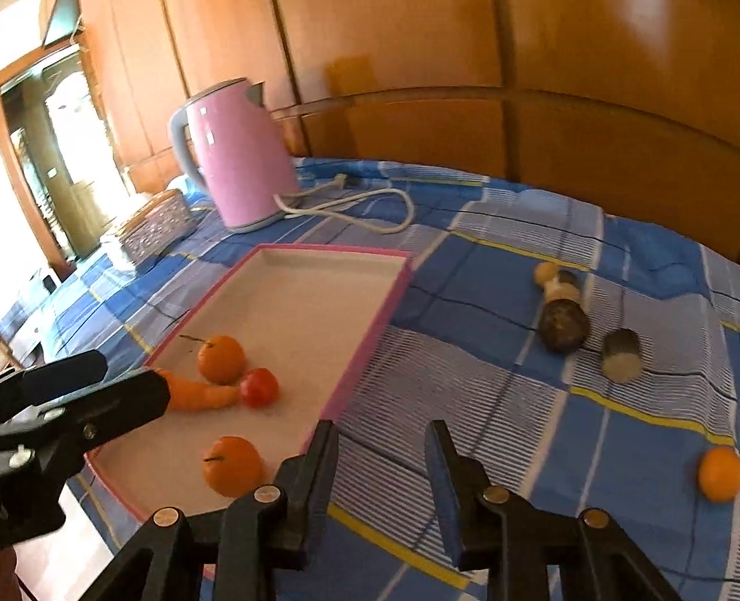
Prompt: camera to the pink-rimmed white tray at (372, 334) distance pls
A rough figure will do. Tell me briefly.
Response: 25 cm.

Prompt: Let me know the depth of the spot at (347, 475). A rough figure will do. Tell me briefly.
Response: Estimated at 19 cm.

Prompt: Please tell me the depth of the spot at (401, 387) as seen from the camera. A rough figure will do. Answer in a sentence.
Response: Its depth is about 24 cm.

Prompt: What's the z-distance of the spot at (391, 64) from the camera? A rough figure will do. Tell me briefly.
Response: Around 43 cm.

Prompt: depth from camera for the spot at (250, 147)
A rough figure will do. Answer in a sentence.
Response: It's 45 cm away.

